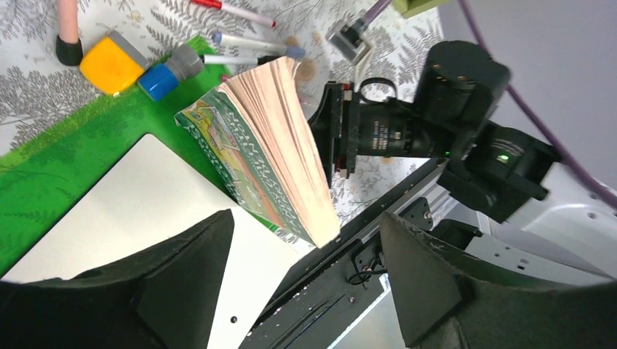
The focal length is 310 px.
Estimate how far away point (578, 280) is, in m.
0.350
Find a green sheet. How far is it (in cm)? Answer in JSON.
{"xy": [48, 179], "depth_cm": 29.4}
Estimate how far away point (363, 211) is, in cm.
52.9
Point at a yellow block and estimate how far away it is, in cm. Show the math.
Pixel: (110, 69)
Edges: (94, 85), (124, 52)
Size in the image = sqrt((124 - 94)^2 + (85 - 52)^2) = 45 px
Actual size: about 4.2 cm
Depth = focal length * actual size / size in the image = 310 * 4.2 / 45 = 28.9 cm
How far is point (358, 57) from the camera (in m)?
0.307
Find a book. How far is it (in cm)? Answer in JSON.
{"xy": [245, 121], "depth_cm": 19.8}
